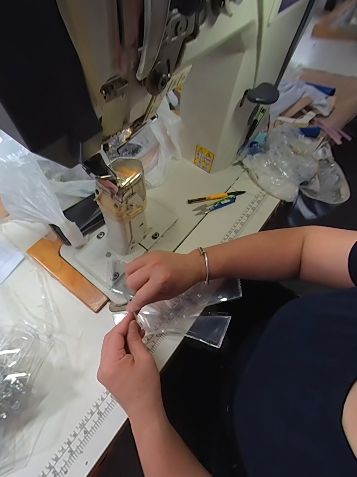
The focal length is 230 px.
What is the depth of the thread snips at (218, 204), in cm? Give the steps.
Edges: (205, 208), (236, 196)
Real span across the line of sight ~ 7.5 cm
Span in the image = sqrt((236 - 205)**2 + (208 - 196)**2) = 33 px
Depth = focal length * real span / span in the image = 230 * 7.5 / 33 = 52.3 cm
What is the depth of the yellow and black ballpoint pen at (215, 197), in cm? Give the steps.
Edges: (187, 202), (245, 192)
Real span across the line of sight ~ 13.7 cm
Span in the image = sqrt((245 - 187)**2 + (202 - 192)**2) = 59 px
Depth = focal length * real span / span in the image = 230 * 13.7 / 59 = 53.4 cm
